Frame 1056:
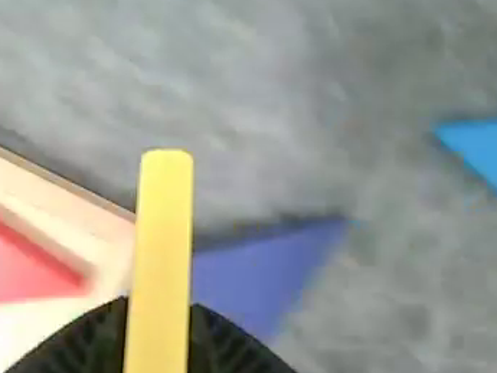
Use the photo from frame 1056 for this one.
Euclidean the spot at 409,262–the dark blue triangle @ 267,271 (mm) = 48
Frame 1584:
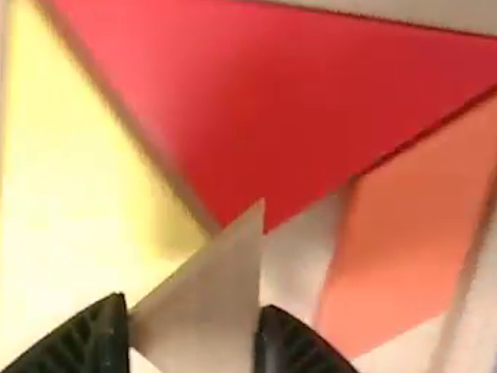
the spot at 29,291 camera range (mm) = 145
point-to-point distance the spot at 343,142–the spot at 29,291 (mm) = 77
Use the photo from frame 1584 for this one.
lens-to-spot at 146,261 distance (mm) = 140
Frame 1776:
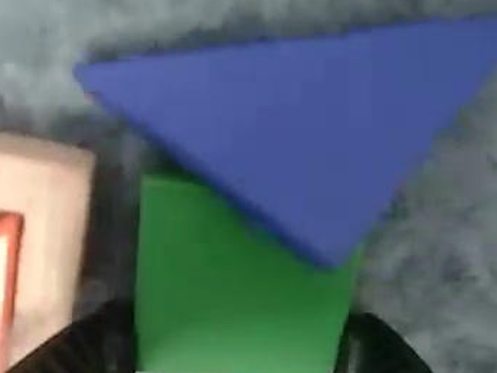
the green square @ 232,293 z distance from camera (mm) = 107
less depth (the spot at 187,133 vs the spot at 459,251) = spot at 187,133
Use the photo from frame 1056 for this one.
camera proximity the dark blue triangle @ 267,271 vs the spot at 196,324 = spot at 196,324
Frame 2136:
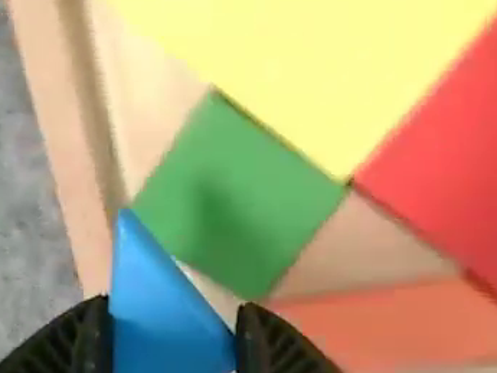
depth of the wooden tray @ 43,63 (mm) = 126
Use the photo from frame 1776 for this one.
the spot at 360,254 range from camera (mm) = 108
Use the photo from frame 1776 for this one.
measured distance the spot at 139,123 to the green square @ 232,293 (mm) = 32
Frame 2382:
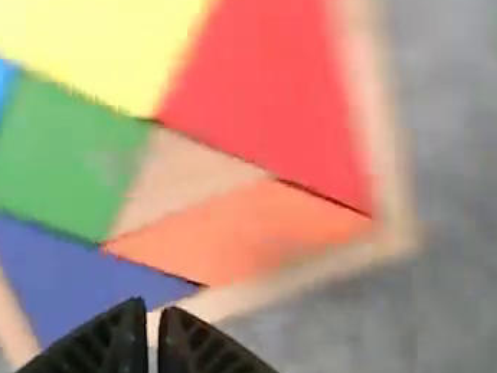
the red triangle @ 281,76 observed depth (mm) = 167
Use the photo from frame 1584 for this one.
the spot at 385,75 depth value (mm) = 128
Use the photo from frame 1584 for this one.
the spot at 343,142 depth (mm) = 132
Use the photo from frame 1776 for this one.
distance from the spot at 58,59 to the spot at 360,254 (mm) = 57
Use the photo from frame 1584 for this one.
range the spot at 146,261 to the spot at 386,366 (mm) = 60
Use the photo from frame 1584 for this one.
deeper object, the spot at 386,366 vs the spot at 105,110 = spot at 386,366
